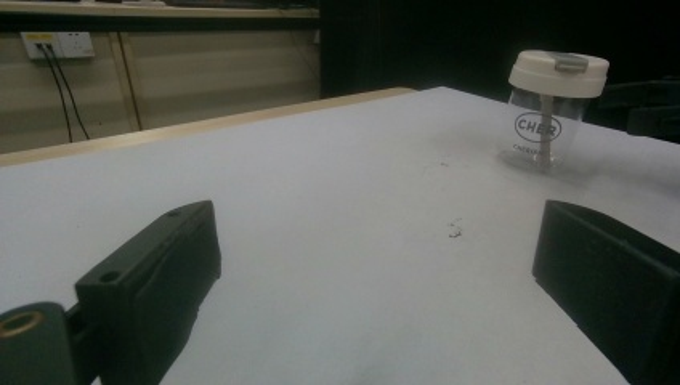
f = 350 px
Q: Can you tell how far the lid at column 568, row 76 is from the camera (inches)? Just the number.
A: 12.4
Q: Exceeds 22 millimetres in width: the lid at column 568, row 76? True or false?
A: True.
